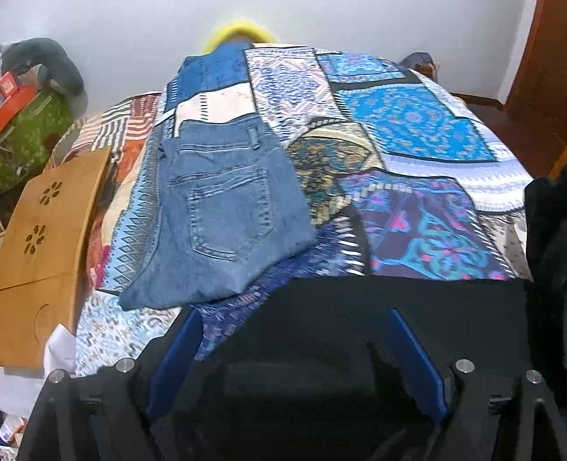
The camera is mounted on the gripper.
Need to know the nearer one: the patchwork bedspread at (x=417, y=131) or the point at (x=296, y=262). The point at (x=296, y=262)
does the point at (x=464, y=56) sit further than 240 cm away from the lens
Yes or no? No
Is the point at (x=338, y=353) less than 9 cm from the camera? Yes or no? No
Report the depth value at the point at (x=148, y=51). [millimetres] 1021 mm
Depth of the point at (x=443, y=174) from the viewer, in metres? 0.351 m
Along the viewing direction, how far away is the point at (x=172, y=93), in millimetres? 551 mm
